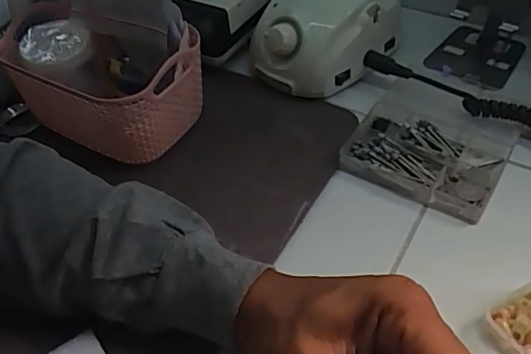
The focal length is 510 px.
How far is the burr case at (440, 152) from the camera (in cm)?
43.1
